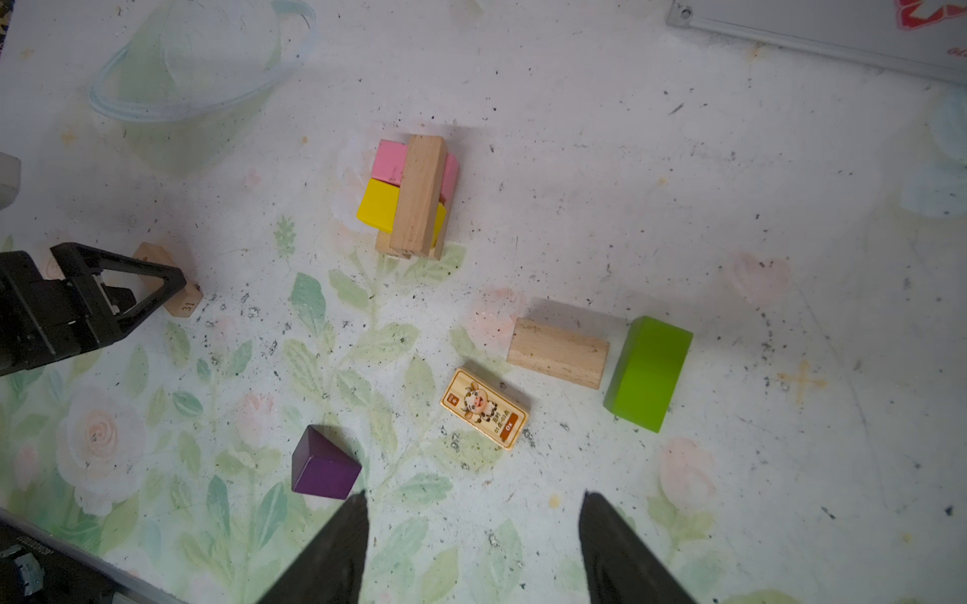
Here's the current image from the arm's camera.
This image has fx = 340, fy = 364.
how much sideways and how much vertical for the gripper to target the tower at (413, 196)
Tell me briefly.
Roughly 1.5 inches left and 2.1 inches up.
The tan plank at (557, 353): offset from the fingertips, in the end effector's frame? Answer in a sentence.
In the tool frame, the offset from the fingertips to the tan plank at (557, 353) is 2.2 inches right, 1.1 inches down and 4.8 inches forward.
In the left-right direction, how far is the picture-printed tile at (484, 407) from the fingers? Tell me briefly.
0.4 inches right, more or less.
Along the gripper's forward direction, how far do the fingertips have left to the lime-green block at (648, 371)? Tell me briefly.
4.2 inches.
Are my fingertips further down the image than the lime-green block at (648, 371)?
Yes.
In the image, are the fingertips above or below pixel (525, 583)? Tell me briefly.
In the image, the fingertips are above pixel (525, 583).
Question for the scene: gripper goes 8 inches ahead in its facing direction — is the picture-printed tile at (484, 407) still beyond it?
No.
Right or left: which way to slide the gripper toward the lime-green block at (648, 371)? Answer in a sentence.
I'm going with right.
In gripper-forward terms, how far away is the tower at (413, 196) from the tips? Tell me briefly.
The tower at (413, 196): 7.1 inches.
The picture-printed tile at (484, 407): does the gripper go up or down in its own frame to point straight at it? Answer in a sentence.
The gripper should go down.
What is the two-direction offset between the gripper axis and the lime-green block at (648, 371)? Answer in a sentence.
Move the gripper 4.2 inches right and 1.2 inches down.
